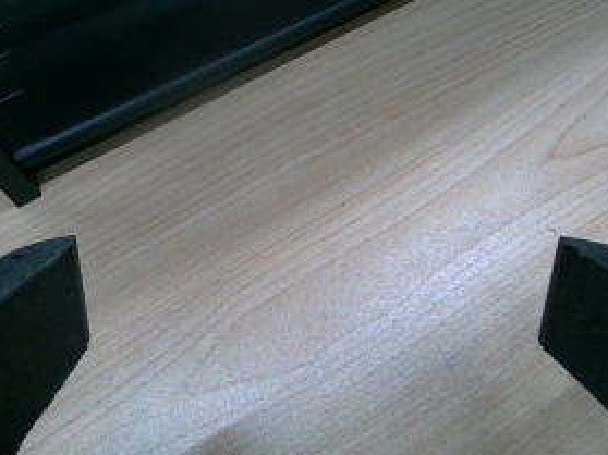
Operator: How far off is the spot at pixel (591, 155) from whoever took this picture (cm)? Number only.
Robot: 18.6
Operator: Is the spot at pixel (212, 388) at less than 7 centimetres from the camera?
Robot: No
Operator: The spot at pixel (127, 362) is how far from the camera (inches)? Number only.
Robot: 6.2
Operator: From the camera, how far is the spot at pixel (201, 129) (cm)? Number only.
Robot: 22.4
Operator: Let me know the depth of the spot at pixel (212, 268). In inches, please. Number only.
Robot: 6.9
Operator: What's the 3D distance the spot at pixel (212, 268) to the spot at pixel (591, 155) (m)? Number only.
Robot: 0.148
